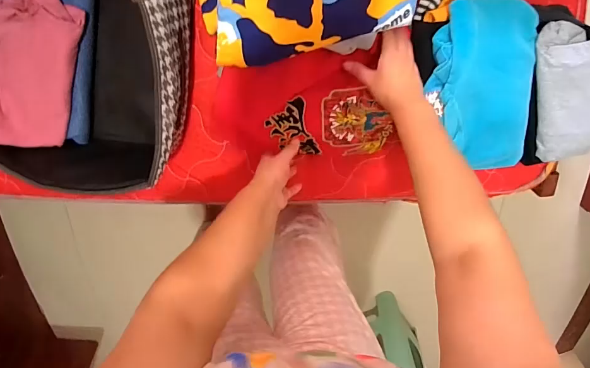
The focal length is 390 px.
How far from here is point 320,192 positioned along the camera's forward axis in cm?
74.4

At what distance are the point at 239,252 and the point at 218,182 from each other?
320mm

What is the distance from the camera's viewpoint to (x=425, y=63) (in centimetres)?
55.7

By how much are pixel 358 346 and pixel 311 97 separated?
0.407 m

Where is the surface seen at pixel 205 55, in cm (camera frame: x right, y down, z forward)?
(-15.7, -21.6, 62.5)

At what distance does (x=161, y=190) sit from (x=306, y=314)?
1.241 feet

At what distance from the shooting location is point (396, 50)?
52.5cm

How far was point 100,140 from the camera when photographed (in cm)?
68.0

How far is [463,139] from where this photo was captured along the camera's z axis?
1.866ft

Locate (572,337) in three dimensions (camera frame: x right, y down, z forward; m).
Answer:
(1.620, 0.981, 1.749)

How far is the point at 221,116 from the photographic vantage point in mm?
622

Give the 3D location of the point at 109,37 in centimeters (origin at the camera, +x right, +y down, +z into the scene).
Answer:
(-34.5, -25.7, 61.3)

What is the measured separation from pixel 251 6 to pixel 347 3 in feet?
0.410

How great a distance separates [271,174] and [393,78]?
0.719 feet

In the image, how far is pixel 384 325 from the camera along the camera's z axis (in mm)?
1330

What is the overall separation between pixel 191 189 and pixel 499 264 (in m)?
0.589

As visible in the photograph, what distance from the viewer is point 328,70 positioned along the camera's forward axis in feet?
1.884

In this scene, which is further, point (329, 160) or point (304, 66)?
point (329, 160)

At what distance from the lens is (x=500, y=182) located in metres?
0.754
